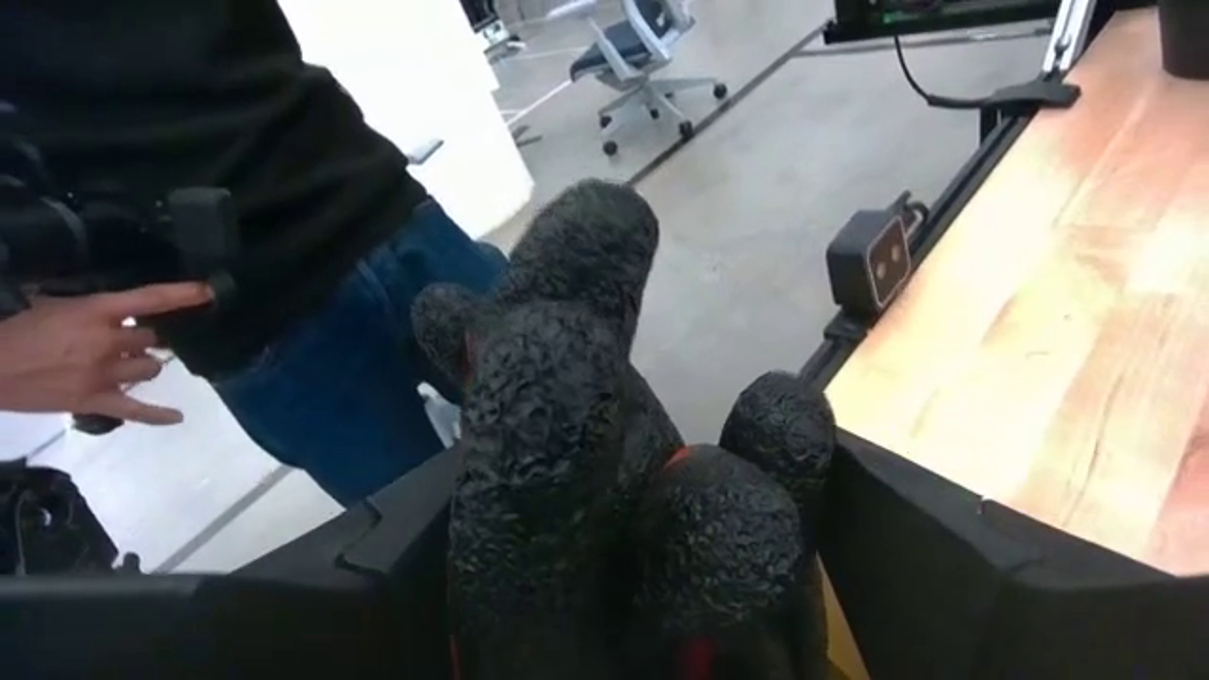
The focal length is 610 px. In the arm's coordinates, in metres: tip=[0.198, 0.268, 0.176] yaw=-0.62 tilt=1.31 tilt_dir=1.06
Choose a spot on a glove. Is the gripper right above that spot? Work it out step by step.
Glove: pixel (605, 471)
Spot straight below the gripper: (657, 447)
Gap right in the picture ≈ 0.001 m
Gap up in the picture ≈ -0.031 m
Picture right, in the arm's axes = (cos(yaw), sin(yaw)) = (cos(-0.62), sin(-0.62)) = (0.814, -0.581)
Picture up, in the arm's axes = (-sin(yaw), cos(yaw)) = (0.581, 0.814)
Move = gap right × picture right + gap up × picture up = 0.001 × (0.814, -0.581) + (-0.031) × (0.581, 0.814) = (-0.017, -0.026) m
Goal = tip + move = (0.198, 0.268) + (-0.017, -0.026) = (0.181, 0.242) m
Length of the move = √((-0.017)² + (-0.026)²) = 0.031 m
Lined up (within 0.02 m)? 0.031 ≥ 0.02, so no
